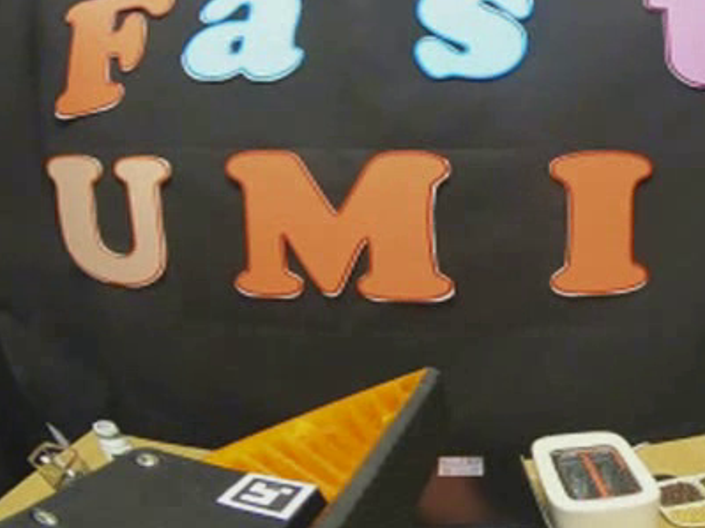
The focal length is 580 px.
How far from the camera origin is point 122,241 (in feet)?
3.53

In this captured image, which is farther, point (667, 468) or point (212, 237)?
point (212, 237)

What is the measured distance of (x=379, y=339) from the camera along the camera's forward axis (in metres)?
0.99

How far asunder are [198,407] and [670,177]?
1.01 meters

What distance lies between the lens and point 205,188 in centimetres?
101.9

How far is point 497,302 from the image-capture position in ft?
3.08

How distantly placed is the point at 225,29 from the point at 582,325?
0.88m

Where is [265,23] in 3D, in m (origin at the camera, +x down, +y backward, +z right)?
(-0.473, -0.967, -0.190)

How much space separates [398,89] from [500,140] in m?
0.20

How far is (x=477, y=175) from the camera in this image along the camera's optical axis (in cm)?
91.4

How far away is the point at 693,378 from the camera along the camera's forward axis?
89.1cm

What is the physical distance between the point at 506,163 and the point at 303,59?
0.41 meters

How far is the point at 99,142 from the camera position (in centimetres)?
106.2

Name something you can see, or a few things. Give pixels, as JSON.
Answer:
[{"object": "white cap", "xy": [110, 440]}, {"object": "white rounded rectangular container", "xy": [594, 495]}]

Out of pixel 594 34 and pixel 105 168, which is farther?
pixel 105 168

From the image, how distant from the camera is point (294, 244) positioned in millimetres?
993

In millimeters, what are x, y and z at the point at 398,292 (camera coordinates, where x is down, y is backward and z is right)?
(53, -969, 75)
